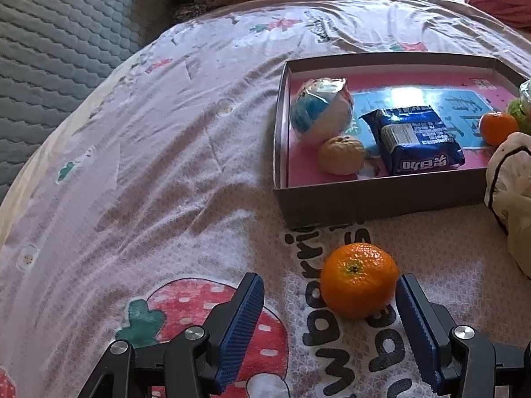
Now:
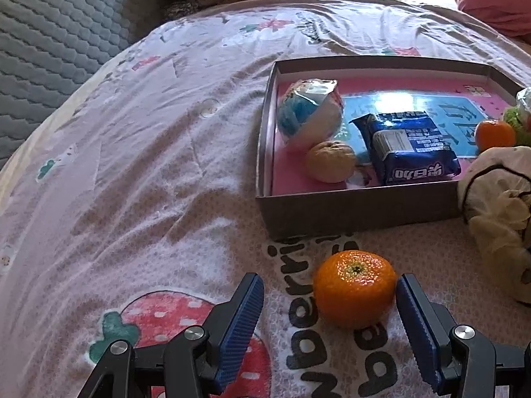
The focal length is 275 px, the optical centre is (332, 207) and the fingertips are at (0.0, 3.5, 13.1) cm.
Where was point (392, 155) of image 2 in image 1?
[399, 148]
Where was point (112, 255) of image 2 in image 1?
[137, 248]
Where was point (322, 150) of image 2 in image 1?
[333, 145]
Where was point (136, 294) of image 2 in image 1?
[161, 282]
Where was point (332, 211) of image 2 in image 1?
[345, 201]
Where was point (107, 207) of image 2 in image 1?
[131, 203]
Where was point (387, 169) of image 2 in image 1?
[394, 161]
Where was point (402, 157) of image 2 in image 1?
[409, 149]
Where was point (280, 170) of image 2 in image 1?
[295, 165]
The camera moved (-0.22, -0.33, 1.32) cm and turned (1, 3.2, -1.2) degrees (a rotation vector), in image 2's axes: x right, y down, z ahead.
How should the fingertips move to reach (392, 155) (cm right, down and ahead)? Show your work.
Match in image 1: (399, 148)
Lens distortion: small
Corrected for the turn = (399, 148) rotated by (-1, -3.2, 1.2) degrees = (384, 155)
Shift in x = 384 - 392 = -8 px, too small to triangulate
Estimated depth ≈ 17.3 cm
Right of the camera ≈ 3.9 cm
Down from the camera ≈ -3.4 cm
From the fingertips = (right, down, depth) - fingertips = (3.9, -3.4, 17.3) - (0.0, 3.5, 13.1) = (3.9, -6.9, 4.2) cm
Between the fingers? no
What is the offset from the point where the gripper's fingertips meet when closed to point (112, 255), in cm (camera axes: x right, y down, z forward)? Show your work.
Match in image 1: (137, 248)
Lens distortion: too large to triangulate
Estimated depth ≈ 14.6 cm
Right of the camera ≈ -15.6 cm
Down from the camera ≈ 3.4 cm
From the fingertips = (right, down, depth) - fingertips = (-15.6, 3.4, 14.6) - (0.0, 3.5, 13.1) = (-15.6, -0.1, 1.5) cm
Between the fingers? no
